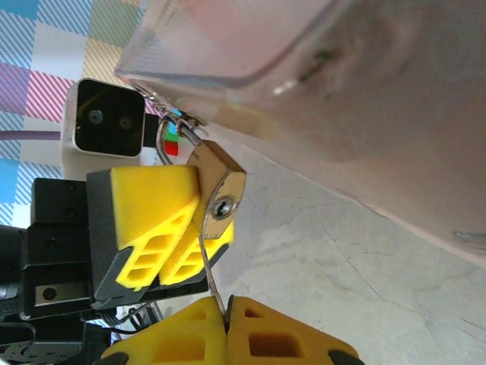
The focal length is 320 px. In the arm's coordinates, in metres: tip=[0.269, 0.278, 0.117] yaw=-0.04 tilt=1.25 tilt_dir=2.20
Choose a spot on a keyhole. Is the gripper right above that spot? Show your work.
Keyhole: at (224, 208)
Where the gripper would land: (440, 317)
Offset right in the image: about -0.014 m
Offset up in the image: about 0.039 m
Image right, in the arm's axes = (cos(yaw), sin(yaw)) = (cos(-0.04), sin(-0.04)) = (0.999, -0.040)
Image up, in the arm's axes = (-sin(yaw), cos(yaw)) = (0.040, 0.999)
Move = offset right * image right + offset up * image up = -0.014 * (0.999, -0.040) + 0.039 * (0.040, 0.999) = (-0.012, 0.040) m
Goal = tip + move = (0.269, 0.278) + (-0.012, 0.040) = (0.257, 0.318) m
Distance to move = sqrt((-0.012)^2 + 0.040^2) = 0.042 m
Lined up (within 0.02 m)? 0.042 >= 0.02, so no
